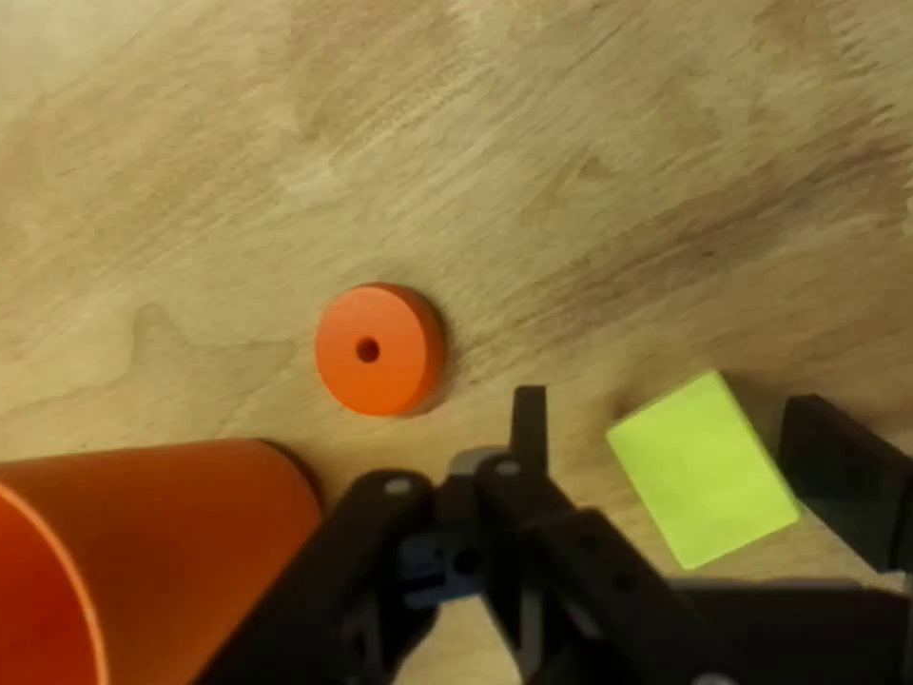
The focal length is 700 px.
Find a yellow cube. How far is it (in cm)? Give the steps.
Pixel: (701, 470)
Edge pixels: (659, 398), (745, 544)
Size in the image = √((745 - 659)² + (544 - 398)²) = 169 px
Actual size ≈ 3.6 cm
Depth = focal length × actual size / size in the image = 700 × 3.6 / 169 = 14.9 cm
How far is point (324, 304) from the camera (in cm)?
20.7
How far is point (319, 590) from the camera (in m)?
0.09
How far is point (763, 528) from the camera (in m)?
0.15
